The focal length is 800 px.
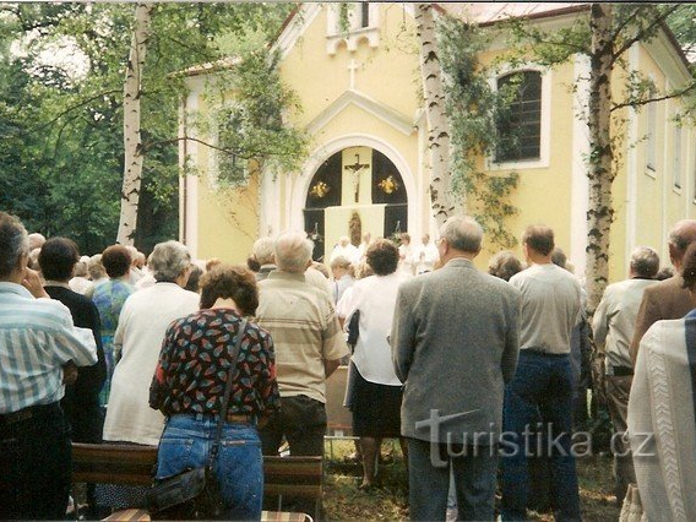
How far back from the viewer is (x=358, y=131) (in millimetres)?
5586

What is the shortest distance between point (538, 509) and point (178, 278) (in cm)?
281

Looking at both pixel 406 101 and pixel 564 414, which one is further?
pixel 406 101

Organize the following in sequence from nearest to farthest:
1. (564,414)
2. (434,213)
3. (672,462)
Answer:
(672,462), (564,414), (434,213)

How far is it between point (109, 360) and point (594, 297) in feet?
11.5

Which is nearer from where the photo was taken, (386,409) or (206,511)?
(206,511)

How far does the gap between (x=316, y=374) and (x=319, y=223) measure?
1424mm

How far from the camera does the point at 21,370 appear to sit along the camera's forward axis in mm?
3254

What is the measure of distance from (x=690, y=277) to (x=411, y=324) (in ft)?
4.77

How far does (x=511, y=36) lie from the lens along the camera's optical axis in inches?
223

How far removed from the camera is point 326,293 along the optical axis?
455 centimetres

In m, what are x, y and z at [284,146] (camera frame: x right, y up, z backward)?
(-0.44, 0.79, -5.54)

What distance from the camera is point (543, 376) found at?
4.86 m

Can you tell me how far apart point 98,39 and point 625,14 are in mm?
3505

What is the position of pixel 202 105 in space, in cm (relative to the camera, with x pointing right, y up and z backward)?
(-99, 106, -547)

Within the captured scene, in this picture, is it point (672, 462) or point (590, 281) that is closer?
point (672, 462)

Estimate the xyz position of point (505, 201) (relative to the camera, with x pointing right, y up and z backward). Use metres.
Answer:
(1.06, 0.40, -5.41)

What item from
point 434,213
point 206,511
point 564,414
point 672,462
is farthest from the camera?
point 434,213

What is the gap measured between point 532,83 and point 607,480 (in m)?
2.74

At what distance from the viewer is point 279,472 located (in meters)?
3.67

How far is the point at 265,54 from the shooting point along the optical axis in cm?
556

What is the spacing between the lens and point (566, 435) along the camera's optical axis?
16.1 ft

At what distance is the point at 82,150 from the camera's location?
5.24m
